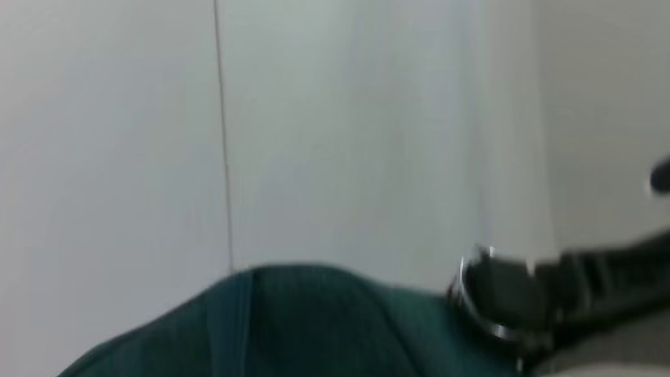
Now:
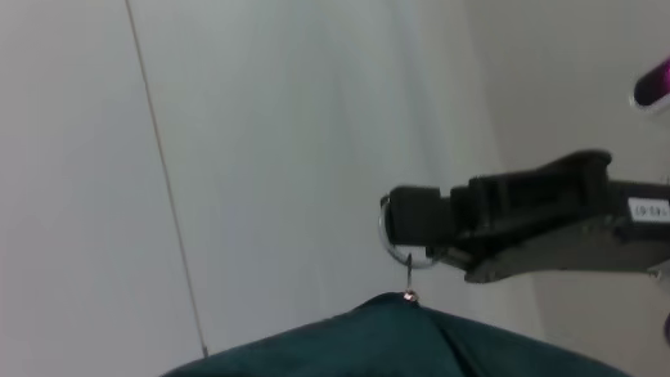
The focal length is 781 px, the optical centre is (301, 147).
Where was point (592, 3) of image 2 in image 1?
[667, 72]
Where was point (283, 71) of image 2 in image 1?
[350, 97]
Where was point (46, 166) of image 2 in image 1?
[123, 154]
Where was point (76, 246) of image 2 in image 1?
[138, 232]
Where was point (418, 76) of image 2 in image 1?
[481, 121]
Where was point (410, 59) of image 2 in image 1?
[476, 104]
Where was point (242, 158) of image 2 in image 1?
[300, 175]
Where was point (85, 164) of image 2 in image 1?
[157, 157]
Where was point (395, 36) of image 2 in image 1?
[464, 79]
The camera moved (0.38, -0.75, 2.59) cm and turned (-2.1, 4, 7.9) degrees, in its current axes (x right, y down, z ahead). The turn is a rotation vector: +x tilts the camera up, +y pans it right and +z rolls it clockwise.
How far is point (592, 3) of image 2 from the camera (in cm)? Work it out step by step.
Same point in image 1: (667, 72)
Lens distortion: small
Without the rotation = (667, 72) rotated by (2.1, -4, -7.9) degrees = (589, 1)
Parallax in x = 589 − 592 = -3 px, too small to triangulate
Estimated depth ≈ 146.1 cm
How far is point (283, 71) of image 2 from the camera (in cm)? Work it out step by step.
Same point in image 1: (350, 97)
Lens distortion: small
Without the rotation = (350, 97) rotated by (2.1, -4, -7.9) degrees = (286, 66)
Parallax in y = 66 − 71 = -5 px, too small to triangulate
Estimated depth ≈ 80.5 cm
